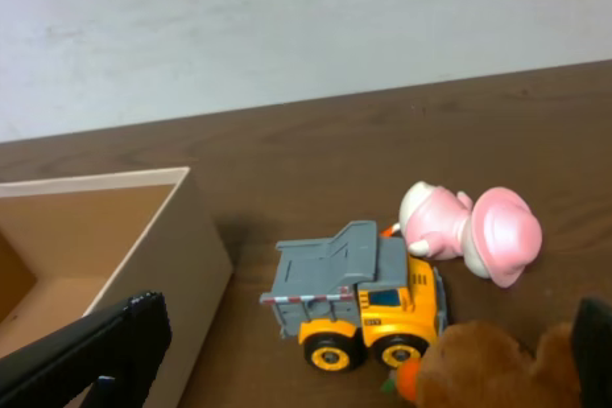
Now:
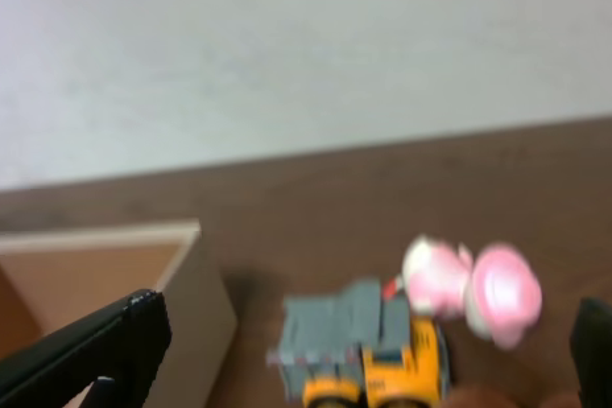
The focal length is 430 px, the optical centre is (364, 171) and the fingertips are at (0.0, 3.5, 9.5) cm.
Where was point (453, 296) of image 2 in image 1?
[450, 236]
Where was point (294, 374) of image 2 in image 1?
[289, 314]
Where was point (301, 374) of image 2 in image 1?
[296, 314]
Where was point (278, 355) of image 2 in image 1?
[273, 297]
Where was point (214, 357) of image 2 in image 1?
[209, 300]
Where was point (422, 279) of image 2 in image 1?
[420, 220]
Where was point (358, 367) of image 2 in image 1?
[353, 306]
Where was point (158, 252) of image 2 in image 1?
[148, 194]
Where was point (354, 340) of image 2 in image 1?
[349, 280]
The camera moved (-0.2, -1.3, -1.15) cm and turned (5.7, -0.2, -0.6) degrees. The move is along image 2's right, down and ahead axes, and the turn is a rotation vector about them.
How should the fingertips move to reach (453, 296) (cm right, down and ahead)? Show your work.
Same point in image 1: (450, 236)
Lens distortion: small
Corrected for the turn = (450, 236) rotated by (-5.7, 0.2, 0.6) degrees = (452, 282)
Disparity in y = 282 - 296 = -14 px
Pixels from centre = 282 - 171 = 111 px
Depth = (focal length * move down - pixels from centre * move ahead) / disparity = (430 * (-1.3) - 111 * (-1.15)) / (-14) = (-559 - (-127.65)) / (-14) = -431.35 / (-14) = 30.8 cm
Right of the camera = (x - centre x) * depth / focal length = (453 - 364) * 30.8 / 430 = 6.4 cm
Down from the camera = (y - centre y) * depth / focal length = (296 - 171) * 30.8 / 430 = 9.0 cm
Offset = (right, down, depth) - fingertips = (6.4, 9.0, 30.8) - (0.0, 3.5, 9.5) = (6.4, 5.5, 21.3) cm
Between the fingers? no
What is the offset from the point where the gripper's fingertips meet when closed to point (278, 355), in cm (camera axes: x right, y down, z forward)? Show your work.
Same point in image 1: (273, 297)
Lens distortion: small, but the point shifts too little to triangulate reliably
Estimated depth: about 24.6 cm
Right of the camera = (x - centre x) * depth / focal length = (278 - 364) * 24.6 / 430 = -4.9 cm
Down from the camera = (y - centre y) * depth / focal length = (355 - 171) * 24.6 / 430 = 10.5 cm
Offset = (right, down, depth) - fingertips = (-4.9, 10.5, 24.6) - (0.0, 3.5, 9.5) = (-4.9, 7.0, 15.1) cm
Between the fingers? no
